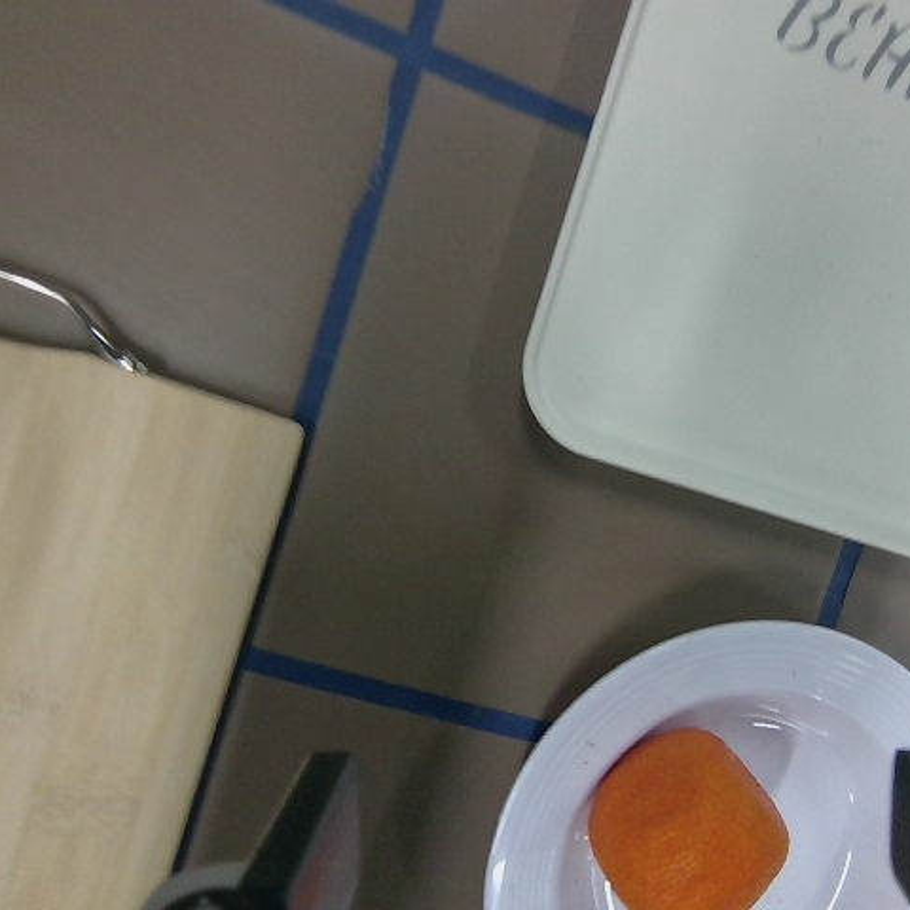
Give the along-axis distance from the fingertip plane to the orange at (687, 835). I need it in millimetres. 153 millimetres
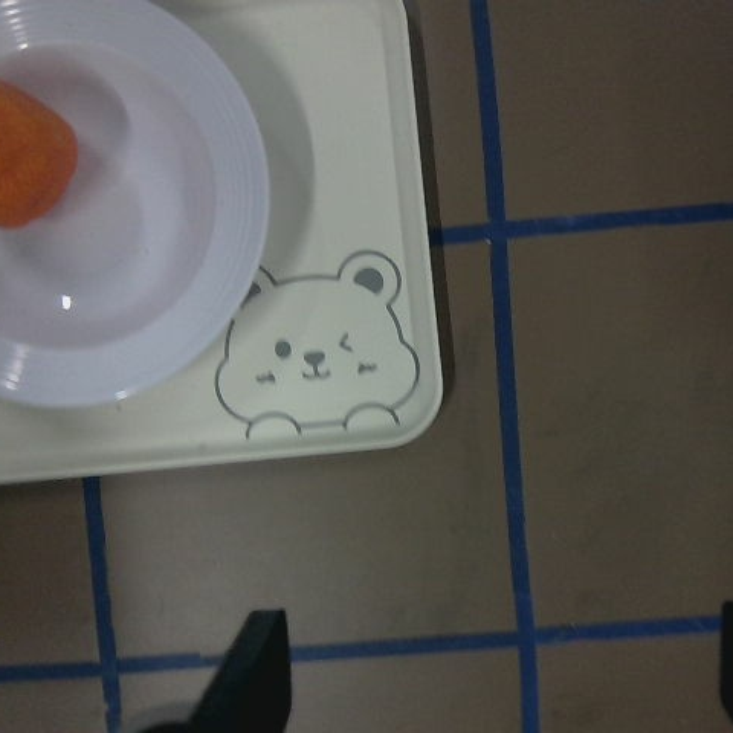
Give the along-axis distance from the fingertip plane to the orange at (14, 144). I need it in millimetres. 201 millimetres
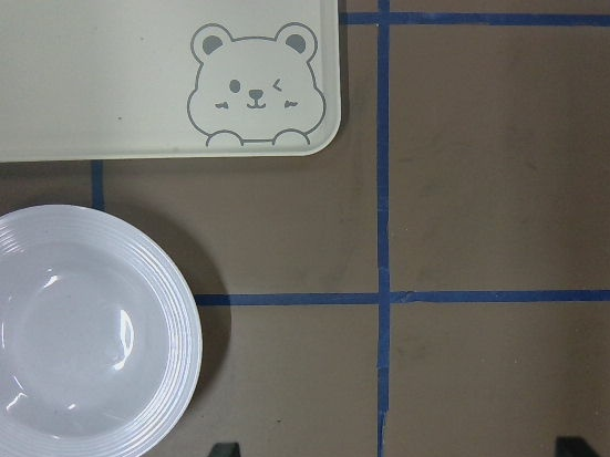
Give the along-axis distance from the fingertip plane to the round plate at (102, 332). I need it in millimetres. 286 millimetres
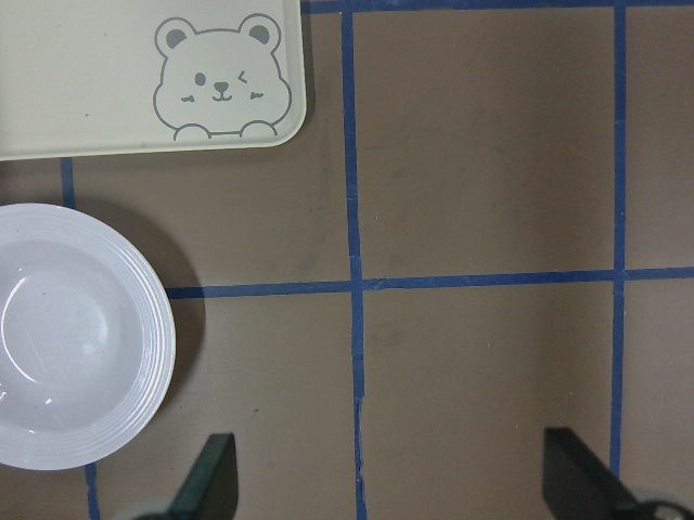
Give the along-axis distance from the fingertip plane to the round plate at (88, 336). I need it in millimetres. 282 millimetres
